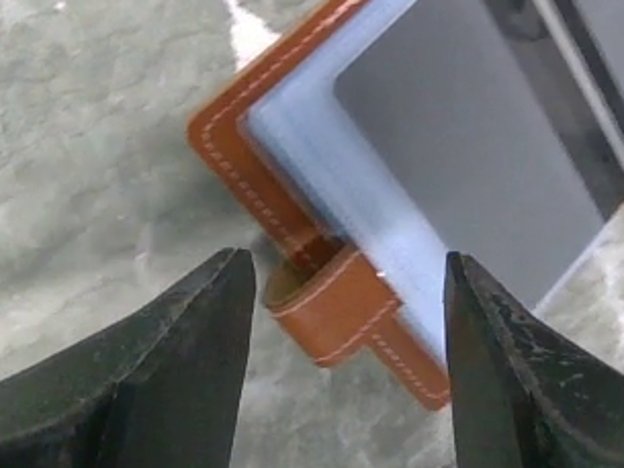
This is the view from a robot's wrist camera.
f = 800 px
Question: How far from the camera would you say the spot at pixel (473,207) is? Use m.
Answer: 0.187 meters from the camera.

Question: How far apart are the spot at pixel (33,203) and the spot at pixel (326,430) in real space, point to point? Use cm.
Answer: Estimated: 9.7 centimeters.

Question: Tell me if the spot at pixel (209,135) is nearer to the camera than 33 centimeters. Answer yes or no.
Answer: Yes.

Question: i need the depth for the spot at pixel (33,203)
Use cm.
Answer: 16.9 centimeters from the camera.

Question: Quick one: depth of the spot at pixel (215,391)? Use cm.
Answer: It's about 10.5 centimeters away.

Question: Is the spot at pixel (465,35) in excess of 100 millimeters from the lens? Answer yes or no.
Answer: Yes.

